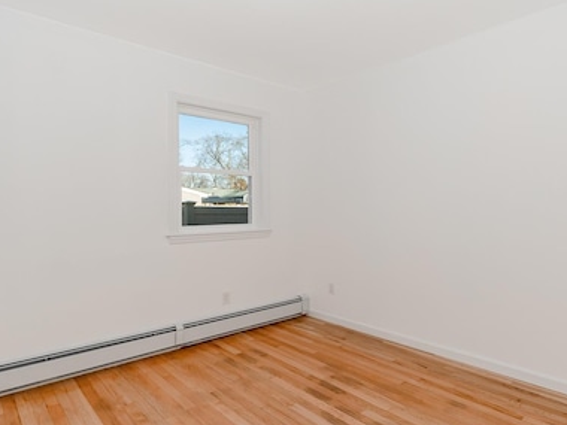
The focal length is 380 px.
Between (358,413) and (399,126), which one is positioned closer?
(358,413)

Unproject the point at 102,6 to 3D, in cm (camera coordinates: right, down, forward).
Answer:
(-120, -138, 276)

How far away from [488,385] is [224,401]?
5.90ft

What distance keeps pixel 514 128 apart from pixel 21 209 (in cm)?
351

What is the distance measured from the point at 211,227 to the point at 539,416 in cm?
301

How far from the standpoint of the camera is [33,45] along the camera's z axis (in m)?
2.92

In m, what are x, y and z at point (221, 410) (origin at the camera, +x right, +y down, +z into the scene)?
(-0.37, 1.22, 2.38)

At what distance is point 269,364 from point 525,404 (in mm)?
1804

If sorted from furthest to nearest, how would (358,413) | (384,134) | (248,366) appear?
1. (384,134)
2. (248,366)
3. (358,413)

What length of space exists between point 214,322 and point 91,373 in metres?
1.03

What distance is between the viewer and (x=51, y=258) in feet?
9.71

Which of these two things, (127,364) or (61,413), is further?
(127,364)

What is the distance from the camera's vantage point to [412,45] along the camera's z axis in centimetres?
315

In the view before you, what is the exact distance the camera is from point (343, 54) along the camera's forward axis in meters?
3.41

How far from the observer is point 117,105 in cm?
326

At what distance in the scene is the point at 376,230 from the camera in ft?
12.0

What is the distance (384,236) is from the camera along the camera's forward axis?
359cm

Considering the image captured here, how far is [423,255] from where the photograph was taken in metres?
3.25

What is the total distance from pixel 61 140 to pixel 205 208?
1.33 metres

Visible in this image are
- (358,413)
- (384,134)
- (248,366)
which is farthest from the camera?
(384,134)

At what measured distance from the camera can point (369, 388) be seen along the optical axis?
257 cm

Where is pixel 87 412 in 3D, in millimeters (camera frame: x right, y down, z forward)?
(-1185, 1229, 2449)

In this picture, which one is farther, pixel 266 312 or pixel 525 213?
pixel 266 312
